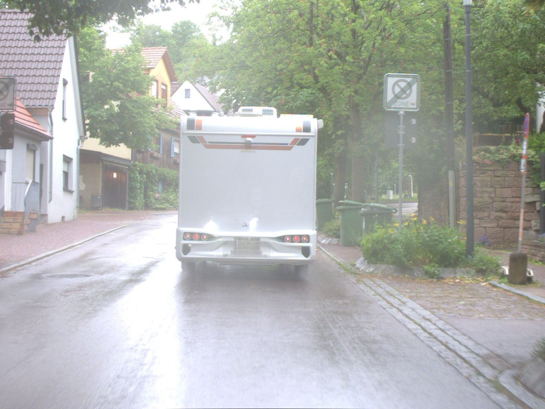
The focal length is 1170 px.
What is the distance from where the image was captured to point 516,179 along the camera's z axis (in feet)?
96.7

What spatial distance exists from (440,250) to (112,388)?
11662 mm

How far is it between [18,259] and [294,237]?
6.39 m

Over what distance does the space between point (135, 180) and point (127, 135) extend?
4002 millimetres

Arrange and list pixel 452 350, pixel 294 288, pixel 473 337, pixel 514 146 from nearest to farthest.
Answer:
pixel 452 350 < pixel 473 337 < pixel 294 288 < pixel 514 146

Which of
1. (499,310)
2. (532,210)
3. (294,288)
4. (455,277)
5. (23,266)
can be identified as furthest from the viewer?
(532,210)

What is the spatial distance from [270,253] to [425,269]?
2.97 m

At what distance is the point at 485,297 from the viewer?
1657 cm

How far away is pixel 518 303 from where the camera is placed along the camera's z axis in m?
15.9

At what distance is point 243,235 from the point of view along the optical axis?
1812cm

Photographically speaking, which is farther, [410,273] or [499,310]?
[410,273]

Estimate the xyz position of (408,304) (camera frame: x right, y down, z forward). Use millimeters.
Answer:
(1802, 1315, 15528)

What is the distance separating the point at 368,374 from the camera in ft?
31.4

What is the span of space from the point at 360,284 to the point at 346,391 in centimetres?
969

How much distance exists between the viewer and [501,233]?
2941cm

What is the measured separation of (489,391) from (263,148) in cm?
983

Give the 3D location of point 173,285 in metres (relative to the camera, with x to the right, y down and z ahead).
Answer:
(-1.53, 1.24, 18.00)

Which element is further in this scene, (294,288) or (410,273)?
(410,273)

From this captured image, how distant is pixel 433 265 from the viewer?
19.7 m

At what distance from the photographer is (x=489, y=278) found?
19190mm

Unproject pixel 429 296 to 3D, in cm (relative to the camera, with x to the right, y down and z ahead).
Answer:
(225, 131, 1675)

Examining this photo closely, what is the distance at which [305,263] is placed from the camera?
18192 millimetres

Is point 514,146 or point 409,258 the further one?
point 514,146
